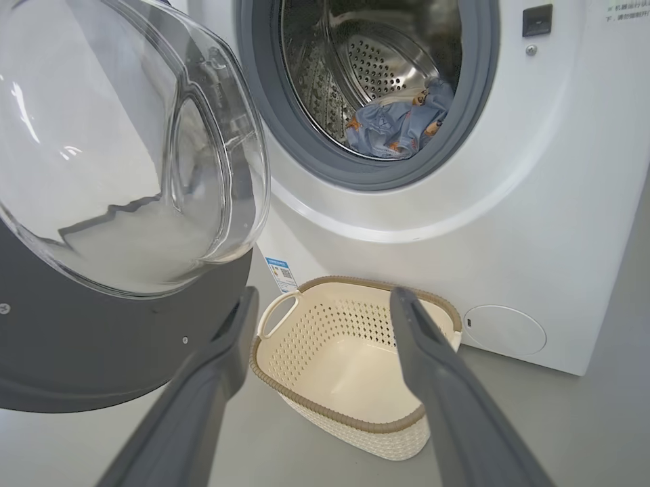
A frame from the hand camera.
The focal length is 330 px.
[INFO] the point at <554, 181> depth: 12in
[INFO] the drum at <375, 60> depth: 26in
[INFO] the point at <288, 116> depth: 20in
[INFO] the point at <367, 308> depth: 22in
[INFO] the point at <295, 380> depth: 22in
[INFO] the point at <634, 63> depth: 9in
